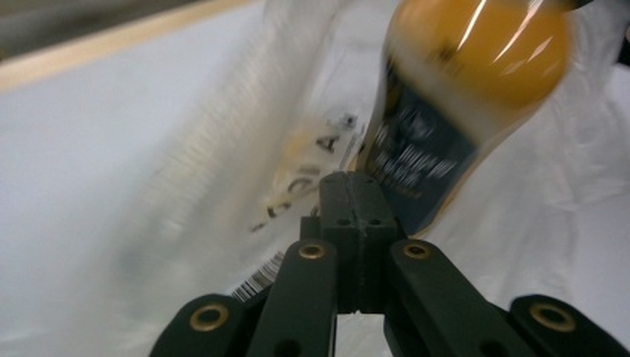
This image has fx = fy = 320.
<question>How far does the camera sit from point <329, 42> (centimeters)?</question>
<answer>Roughly 32.8 cm.</answer>
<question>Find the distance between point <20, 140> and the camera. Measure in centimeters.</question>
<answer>Approximately 21.0 cm.</answer>
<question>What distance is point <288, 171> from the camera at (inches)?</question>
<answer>8.1 in.</answer>
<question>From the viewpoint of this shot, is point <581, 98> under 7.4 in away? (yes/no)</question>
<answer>no</answer>
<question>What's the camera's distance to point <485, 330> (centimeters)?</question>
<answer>Looks like 5.0 cm.</answer>
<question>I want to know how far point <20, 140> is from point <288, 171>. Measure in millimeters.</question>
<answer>approx 178 mm</answer>
